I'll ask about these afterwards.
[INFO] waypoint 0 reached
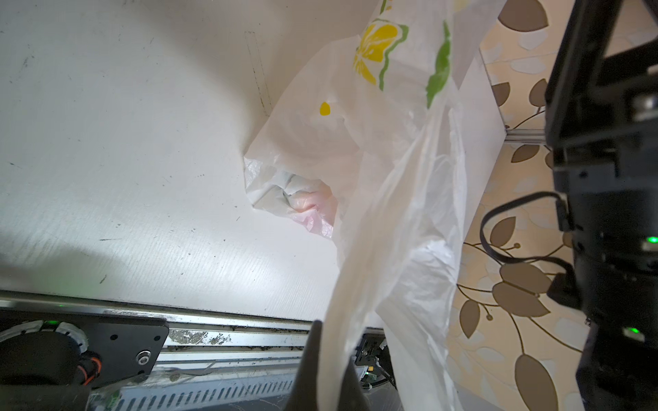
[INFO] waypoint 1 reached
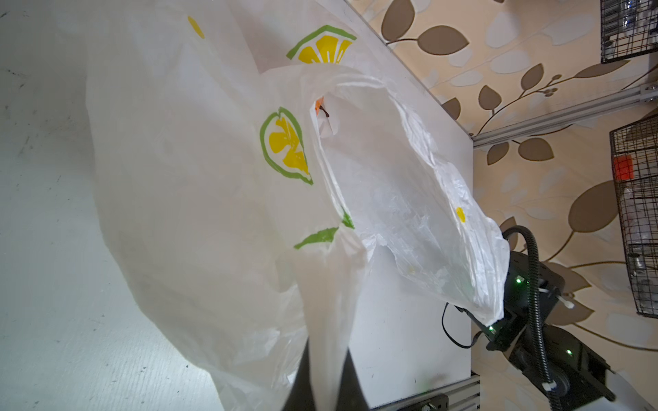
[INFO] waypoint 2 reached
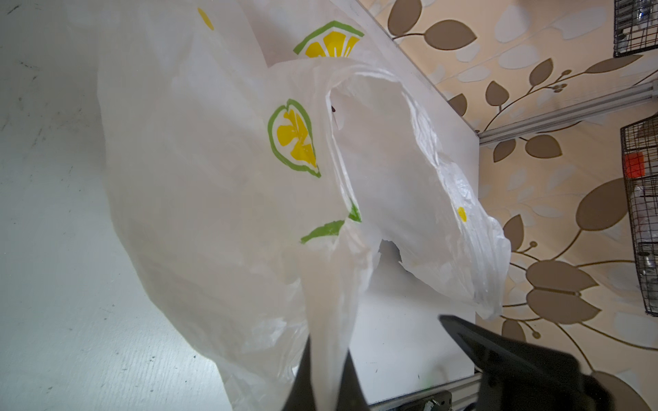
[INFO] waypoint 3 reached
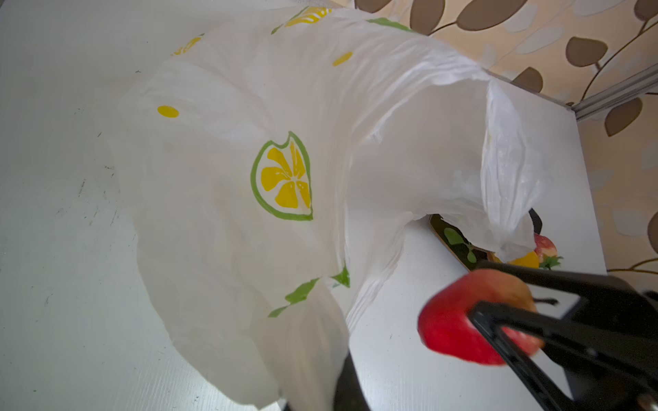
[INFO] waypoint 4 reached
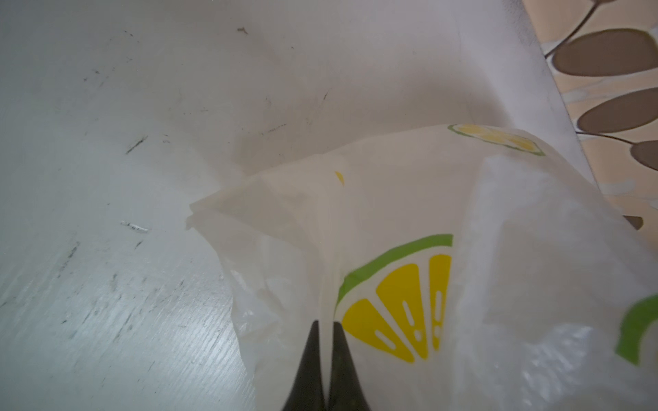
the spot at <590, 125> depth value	0.375 meters.
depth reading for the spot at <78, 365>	0.134 meters.
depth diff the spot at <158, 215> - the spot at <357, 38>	-0.042 meters.
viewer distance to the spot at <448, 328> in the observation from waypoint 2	0.163 meters.
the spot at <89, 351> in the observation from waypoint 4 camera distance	0.135 meters.
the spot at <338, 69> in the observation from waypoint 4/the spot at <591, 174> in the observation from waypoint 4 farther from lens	The spot at <591, 174> in the observation from waypoint 4.
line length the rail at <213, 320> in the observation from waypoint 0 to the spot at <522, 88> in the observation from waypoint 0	0.920 meters.
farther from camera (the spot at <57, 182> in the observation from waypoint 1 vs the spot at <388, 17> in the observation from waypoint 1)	The spot at <388, 17> in the observation from waypoint 1.
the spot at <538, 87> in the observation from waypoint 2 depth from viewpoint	0.621 meters.
